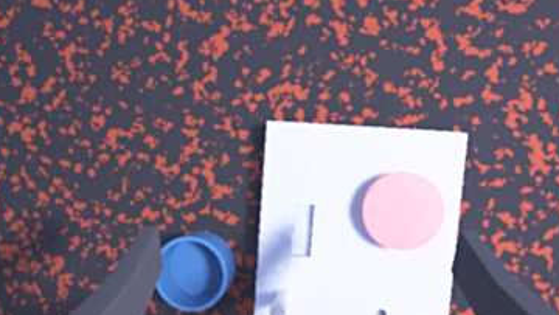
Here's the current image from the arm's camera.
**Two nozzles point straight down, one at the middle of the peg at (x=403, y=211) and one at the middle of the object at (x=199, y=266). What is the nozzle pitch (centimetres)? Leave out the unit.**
12

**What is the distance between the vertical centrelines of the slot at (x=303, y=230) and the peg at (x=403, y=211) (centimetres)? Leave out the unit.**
5

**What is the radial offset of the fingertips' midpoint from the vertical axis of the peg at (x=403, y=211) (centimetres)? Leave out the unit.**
4

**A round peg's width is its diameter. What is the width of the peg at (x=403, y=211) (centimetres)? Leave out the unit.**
4

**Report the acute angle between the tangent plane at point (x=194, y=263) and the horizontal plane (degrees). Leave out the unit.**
0

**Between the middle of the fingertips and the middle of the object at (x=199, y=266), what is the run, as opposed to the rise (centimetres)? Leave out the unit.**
8

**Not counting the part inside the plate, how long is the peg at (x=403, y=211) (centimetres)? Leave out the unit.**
1

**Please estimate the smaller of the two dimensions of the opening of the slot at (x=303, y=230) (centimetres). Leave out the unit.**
1

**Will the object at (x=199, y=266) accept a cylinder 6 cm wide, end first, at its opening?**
no

